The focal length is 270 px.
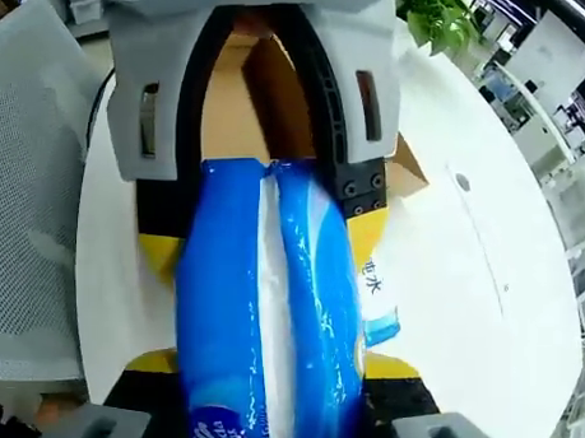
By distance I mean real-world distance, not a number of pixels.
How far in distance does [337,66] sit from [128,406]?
119 millimetres

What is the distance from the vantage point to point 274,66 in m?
0.330

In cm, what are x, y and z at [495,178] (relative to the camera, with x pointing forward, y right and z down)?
(50.6, 48.8, -9.9)

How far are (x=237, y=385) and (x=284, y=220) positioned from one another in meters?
0.056

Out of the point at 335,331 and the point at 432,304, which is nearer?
the point at 335,331

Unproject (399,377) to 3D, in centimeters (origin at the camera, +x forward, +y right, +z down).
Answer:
(7.5, 3.8, 5.4)

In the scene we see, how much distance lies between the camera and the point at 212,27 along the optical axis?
0.068 meters

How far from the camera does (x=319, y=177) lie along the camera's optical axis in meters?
0.107

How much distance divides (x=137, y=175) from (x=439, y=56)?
1218 mm

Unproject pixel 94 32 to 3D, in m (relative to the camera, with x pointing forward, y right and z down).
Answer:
(1.461, -1.706, -1.708)

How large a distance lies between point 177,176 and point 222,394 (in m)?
0.070

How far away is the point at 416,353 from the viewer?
26.1 centimetres

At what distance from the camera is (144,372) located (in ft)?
0.225

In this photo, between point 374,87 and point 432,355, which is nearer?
point 374,87

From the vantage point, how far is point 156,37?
60 mm

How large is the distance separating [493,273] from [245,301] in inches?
18.38

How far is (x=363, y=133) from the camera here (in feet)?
0.293

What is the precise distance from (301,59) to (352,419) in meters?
0.117

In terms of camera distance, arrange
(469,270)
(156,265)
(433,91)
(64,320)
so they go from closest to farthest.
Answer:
(156,265) < (64,320) < (469,270) < (433,91)

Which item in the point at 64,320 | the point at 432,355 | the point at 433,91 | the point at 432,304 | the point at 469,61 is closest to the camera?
the point at 64,320

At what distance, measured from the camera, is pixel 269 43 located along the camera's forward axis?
33.3 cm

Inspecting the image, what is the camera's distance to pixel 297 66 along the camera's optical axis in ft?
0.281

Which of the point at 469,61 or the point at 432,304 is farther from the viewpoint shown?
the point at 469,61
